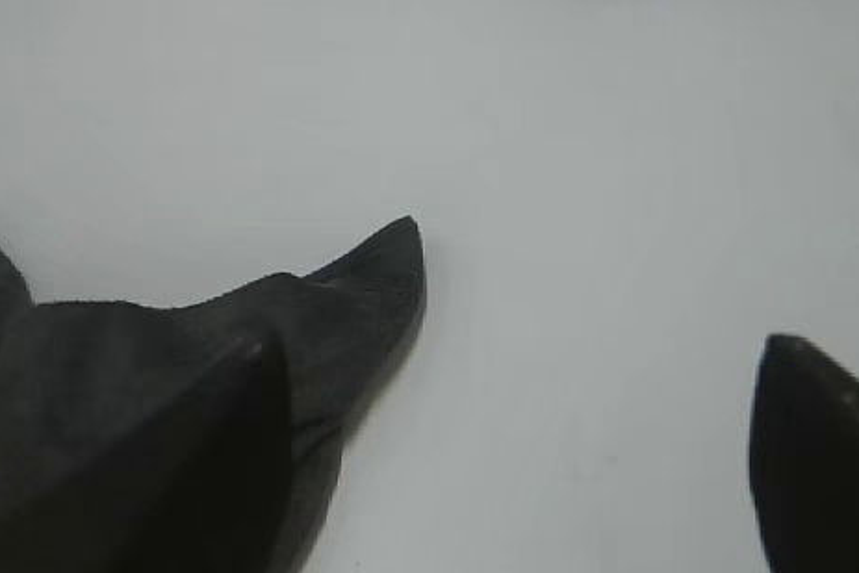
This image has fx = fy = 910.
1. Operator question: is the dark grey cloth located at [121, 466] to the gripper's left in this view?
Yep.
